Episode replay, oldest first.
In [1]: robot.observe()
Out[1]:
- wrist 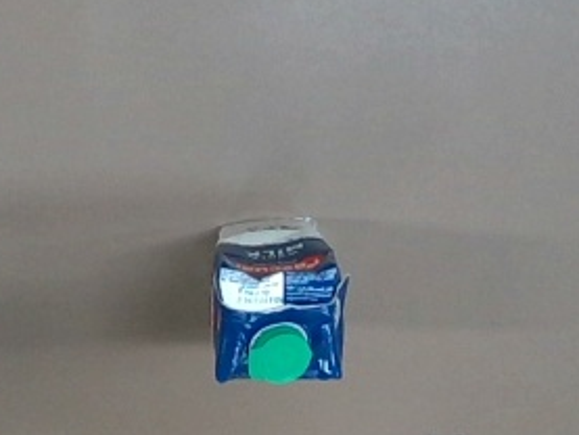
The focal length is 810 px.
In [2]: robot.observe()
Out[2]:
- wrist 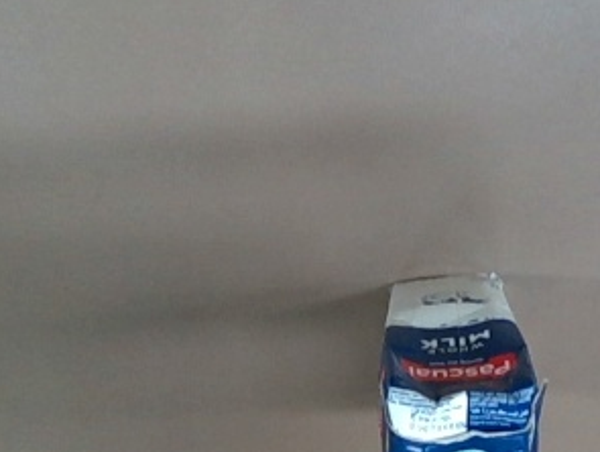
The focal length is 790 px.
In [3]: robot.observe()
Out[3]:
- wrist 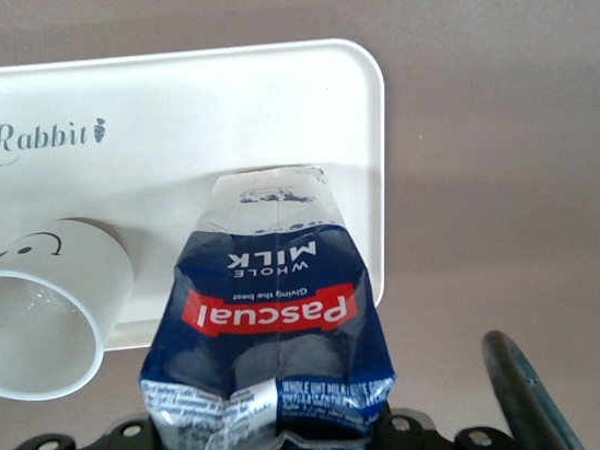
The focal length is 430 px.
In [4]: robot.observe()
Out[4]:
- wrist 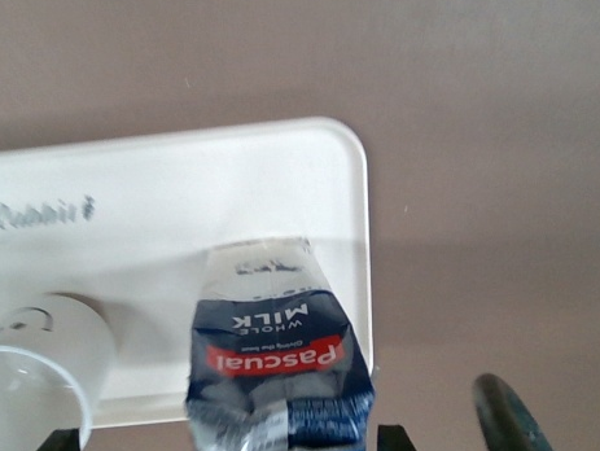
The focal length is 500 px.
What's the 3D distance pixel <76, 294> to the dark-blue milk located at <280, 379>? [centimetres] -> 22.9cm
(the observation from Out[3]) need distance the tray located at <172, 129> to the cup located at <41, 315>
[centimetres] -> 16.6cm
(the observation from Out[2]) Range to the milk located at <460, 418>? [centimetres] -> 32.6cm
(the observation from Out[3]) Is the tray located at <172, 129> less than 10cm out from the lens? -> no
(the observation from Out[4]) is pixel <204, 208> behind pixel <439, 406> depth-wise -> no
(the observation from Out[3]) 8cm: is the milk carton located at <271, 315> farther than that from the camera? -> yes
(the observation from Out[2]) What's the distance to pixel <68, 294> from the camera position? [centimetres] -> 57.1cm
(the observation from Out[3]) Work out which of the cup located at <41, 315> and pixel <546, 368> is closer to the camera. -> the cup located at <41, 315>
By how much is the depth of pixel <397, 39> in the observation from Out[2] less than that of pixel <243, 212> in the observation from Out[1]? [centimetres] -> 14.2cm
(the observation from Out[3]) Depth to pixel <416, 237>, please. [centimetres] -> 34.1cm
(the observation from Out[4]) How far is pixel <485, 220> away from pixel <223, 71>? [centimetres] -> 21.3cm
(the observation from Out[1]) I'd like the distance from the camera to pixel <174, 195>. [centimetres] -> 62.8cm
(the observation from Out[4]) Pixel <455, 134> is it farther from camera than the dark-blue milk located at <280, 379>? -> yes
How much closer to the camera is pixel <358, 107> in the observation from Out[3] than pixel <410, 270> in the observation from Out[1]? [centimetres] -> 35.5cm
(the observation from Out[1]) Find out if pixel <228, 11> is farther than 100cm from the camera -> no
